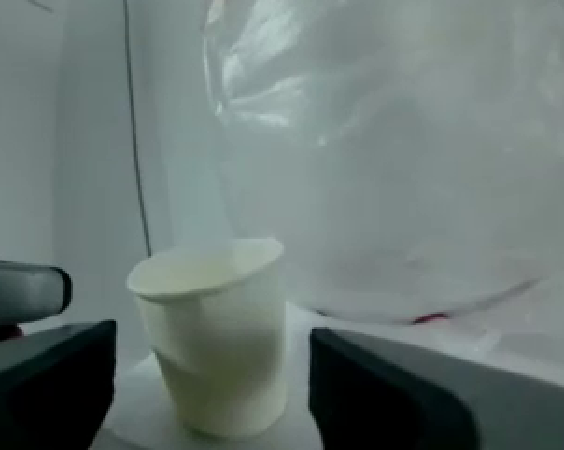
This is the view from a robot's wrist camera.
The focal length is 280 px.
Checking: how far is the surface at [58, 124] from the surface at [135, 30]? No need to be exact. Answer in a sentence.
=> The surface at [58, 124] and the surface at [135, 30] are 26 centimetres apart.
Tell me if the surface at [58, 124] is beyond 30 centimetres from the camera.
=> Yes
Which is the closer of the two, the surface at [387, 187] or the surface at [135, 30]? Answer in a sentence.
=> Of the surface at [135, 30] and the surface at [387, 187], the one nearer the lens is the surface at [387, 187].
Give the depth of the surface at [219, 187] relative to the camera. No need to be exact. Answer in a sentence.
=> The distance between the lens and the surface at [219, 187] is 35 centimetres.
What's the camera's distance to the surface at [23, 163]? No need to be exact. Answer in a sentence.
=> The camera sees the surface at [23, 163] at a depth of 39 centimetres.
